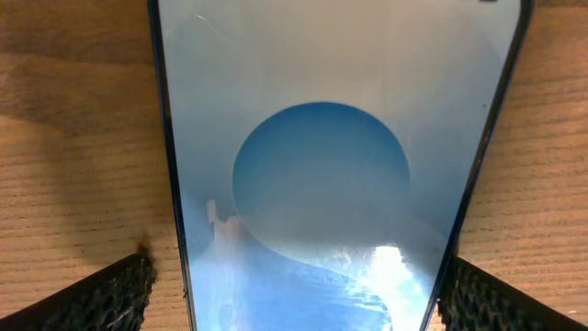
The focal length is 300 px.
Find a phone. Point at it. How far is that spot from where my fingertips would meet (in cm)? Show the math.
Where the fingertips would meet: at (293, 271), depth ≈ 9.5 cm
Phone: at (332, 96), depth ≈ 6.4 cm
Forward = object depth − fingertip depth = 6.4 − 9.5 = -3.1 cm
Right of the fingertips ≈ 0.9 cm
Down from the fingertips ≈ -4.9 cm
Distance = √(forward² + right² + down²) = √((-3.1)² + 0.9² + (-4.9)²) = 5.9 cm
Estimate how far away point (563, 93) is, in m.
0.072
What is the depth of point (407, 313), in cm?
9.1
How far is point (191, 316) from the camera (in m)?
0.094
